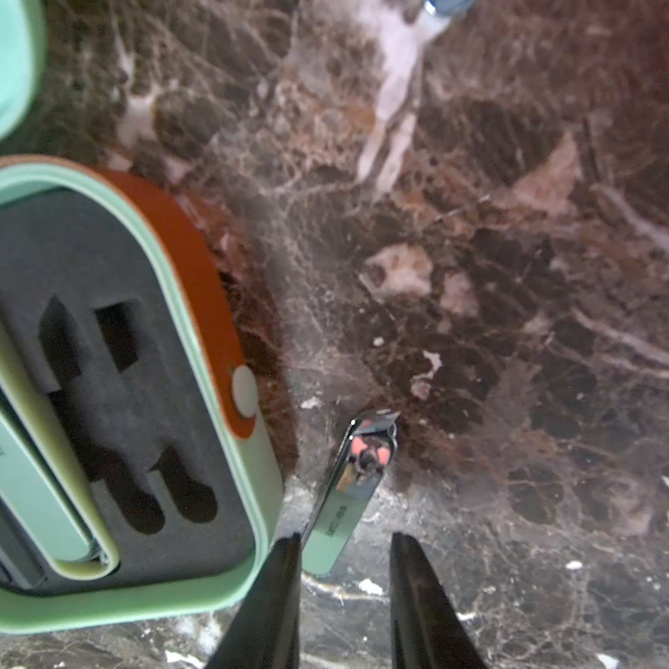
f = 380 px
For the small nail clipper near x=350, y=493 to have a larger x coordinate than the large nail clipper near x=3, y=458, which way must the x-axis increase across the image: right or left?
=> right
If the gripper's shell got scuffed by the large nail clipper near x=3, y=458, which side, left or right in the camera's view, would the scuff least likely be on?
=> right
Is the mint green case near x=102, y=607 closer to the image's left edge than to its right edge?
=> yes
